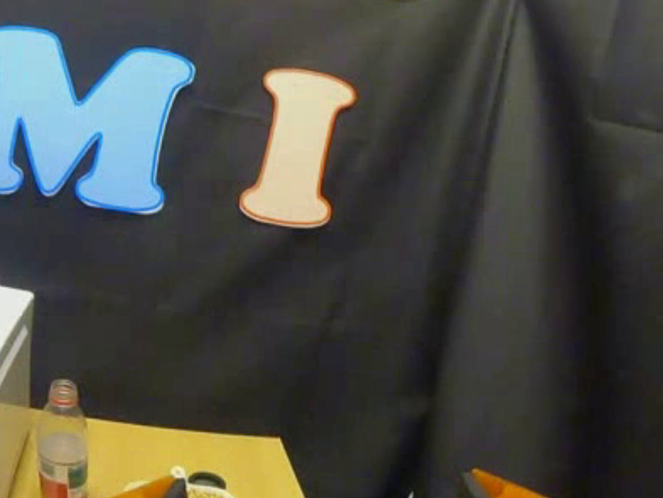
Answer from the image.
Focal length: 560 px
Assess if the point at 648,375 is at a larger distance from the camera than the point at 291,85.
No
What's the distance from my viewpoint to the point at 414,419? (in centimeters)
94.4 cm from the camera.
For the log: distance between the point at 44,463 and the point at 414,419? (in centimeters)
approx 65.7 cm
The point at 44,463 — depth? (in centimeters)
48.5 cm.
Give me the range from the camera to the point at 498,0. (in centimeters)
The camera is 97.5 cm from the point at 498,0.
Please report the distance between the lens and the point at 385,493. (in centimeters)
Somewhere near 95.5 cm.
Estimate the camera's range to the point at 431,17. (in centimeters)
Looks like 95.9 cm.
